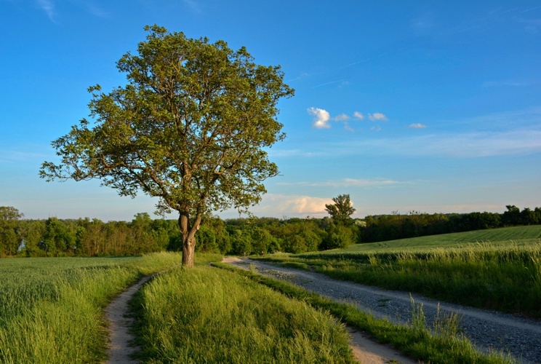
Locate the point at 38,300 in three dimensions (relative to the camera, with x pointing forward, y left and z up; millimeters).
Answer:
(10094, 6640, -3377)

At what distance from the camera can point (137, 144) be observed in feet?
53.6

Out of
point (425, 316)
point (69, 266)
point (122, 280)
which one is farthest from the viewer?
point (69, 266)

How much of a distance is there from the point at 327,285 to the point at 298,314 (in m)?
9.84

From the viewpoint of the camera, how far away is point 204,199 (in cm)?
1966

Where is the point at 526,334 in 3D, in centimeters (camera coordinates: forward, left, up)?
(802, -582, -346)

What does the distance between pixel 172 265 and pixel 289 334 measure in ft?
73.9

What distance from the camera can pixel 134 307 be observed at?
11547 mm

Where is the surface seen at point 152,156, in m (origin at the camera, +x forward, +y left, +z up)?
(16.16, 5.41, 1.15)

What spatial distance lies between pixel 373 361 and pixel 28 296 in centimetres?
1053

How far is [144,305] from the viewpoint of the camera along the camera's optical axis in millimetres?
10672

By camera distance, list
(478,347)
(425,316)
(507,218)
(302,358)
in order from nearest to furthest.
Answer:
(302,358) < (478,347) < (425,316) < (507,218)

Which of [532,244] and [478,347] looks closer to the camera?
[478,347]

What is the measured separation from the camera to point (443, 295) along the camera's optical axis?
1290 centimetres

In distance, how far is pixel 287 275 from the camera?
850 inches

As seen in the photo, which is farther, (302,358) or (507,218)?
(507,218)

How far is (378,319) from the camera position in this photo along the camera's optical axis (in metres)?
8.79

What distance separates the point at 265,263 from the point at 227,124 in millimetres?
22192

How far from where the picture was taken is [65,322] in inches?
299

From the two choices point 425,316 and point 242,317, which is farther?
point 425,316

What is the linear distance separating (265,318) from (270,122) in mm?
13156

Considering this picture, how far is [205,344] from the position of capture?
650cm

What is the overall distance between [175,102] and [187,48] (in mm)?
2914
